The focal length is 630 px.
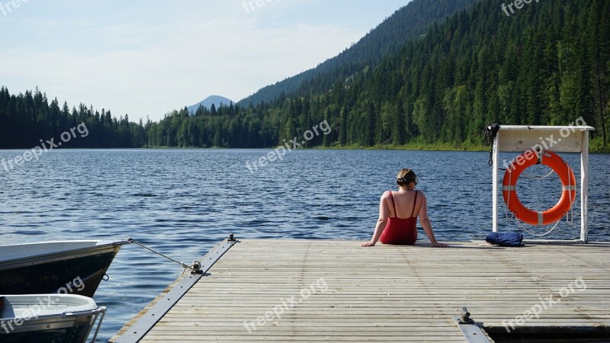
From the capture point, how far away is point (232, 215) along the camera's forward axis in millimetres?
22359

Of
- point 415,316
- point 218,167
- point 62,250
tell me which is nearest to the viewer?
point 415,316

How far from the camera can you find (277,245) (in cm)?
984

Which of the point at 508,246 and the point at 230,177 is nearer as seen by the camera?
the point at 508,246

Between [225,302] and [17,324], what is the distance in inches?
74.1

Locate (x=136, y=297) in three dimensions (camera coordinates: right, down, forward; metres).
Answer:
(-2.61, 1.95, 9.79)

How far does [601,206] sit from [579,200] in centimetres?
455

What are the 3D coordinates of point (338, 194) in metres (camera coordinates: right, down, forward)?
(1.63, 1.12, 30.52)

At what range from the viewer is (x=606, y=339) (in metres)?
5.40

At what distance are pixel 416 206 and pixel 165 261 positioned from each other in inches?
230

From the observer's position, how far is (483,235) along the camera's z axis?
17344mm

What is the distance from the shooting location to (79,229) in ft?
60.9

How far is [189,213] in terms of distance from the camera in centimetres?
2266

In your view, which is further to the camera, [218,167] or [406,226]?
[218,167]

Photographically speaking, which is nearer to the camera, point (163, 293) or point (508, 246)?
point (163, 293)

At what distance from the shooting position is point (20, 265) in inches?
305

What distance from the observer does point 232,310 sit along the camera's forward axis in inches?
231

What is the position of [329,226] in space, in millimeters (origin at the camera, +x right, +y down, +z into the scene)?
(732, 1685, 19312)

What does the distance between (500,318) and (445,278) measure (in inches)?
64.5

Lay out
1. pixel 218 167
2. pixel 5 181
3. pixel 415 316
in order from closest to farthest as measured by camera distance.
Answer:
pixel 415 316 → pixel 5 181 → pixel 218 167

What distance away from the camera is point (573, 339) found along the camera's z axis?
5.44m

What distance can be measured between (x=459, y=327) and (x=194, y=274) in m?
3.32

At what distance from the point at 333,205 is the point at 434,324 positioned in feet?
66.1
